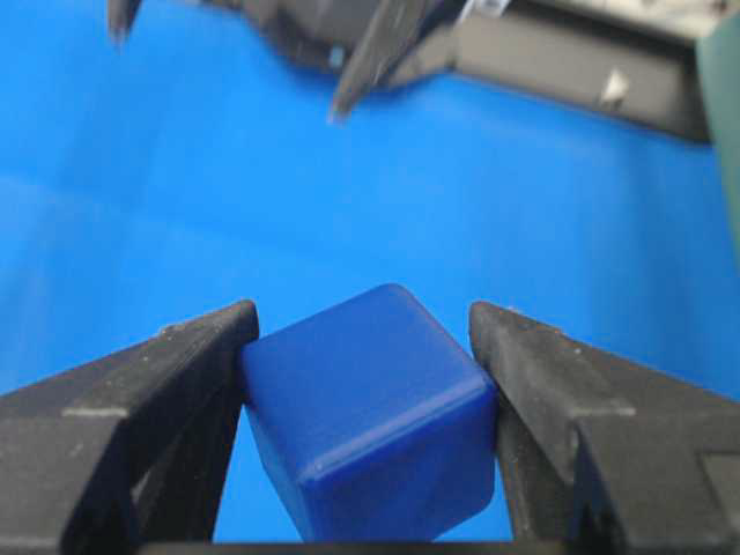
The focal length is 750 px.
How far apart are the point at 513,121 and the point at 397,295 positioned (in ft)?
1.759

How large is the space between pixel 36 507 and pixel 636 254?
59.1 centimetres

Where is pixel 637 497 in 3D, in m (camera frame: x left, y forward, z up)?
(-0.029, 0.081, -0.023)

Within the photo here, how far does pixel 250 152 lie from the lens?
1.839 feet

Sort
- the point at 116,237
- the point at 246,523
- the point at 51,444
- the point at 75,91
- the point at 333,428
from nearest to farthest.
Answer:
the point at 51,444
the point at 333,428
the point at 246,523
the point at 116,237
the point at 75,91

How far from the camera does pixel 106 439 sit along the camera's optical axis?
0.082 metres

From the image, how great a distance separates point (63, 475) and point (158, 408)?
19 millimetres

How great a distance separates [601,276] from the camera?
0.587 meters

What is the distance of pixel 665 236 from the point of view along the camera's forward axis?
0.631 meters

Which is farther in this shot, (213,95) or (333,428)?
(213,95)

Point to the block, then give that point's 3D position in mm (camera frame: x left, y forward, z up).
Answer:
(370, 416), at (-1, 132, -23)

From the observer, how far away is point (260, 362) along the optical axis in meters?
0.142

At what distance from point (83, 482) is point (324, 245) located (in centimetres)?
45.6

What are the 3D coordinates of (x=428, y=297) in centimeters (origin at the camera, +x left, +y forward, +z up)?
(-4.4, 53.1, -0.7)

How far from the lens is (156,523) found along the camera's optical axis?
115 millimetres

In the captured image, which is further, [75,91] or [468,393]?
[75,91]

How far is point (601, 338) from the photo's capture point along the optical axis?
553 millimetres

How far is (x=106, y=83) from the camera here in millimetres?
557
